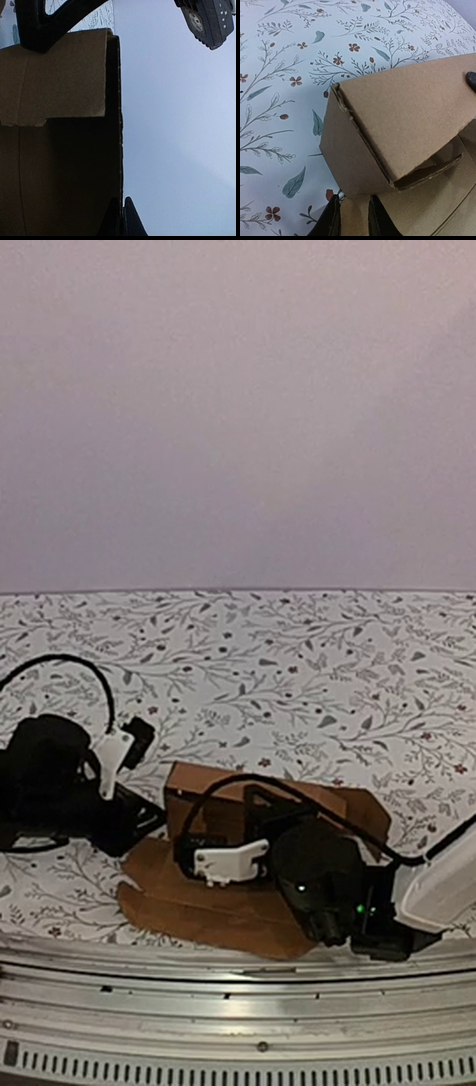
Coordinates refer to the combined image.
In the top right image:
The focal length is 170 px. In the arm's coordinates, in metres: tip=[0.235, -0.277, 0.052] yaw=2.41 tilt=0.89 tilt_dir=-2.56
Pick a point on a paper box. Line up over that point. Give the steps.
Paper box: pixel (410, 113)
Going straight down, the gripper lands at: (337, 196)
Error right in the image ~ 0.013 m
Error up in the image ~ 0.043 m
Image right, in the arm's axes = (cos(yaw), sin(yaw)) = (cos(2.41), sin(2.41)) = (-0.744, 0.668)
Image up, in the arm's axes = (-sin(yaw), cos(yaw)) = (-0.668, -0.744)
Move = error right * image right + error up * image up = 0.013 * (-0.744, 0.668) + 0.043 * (-0.668, -0.744) = (-0.038, -0.023) m
Target = tip + move = (0.235, -0.277) + (-0.038, -0.023) = (0.197, -0.300) m
Length of the move = sqrt((-0.038)**2 + (-0.023)**2) = 0.044 m
Lined up before the move (within 0.02 m)? 0.044 >= 0.02, so no
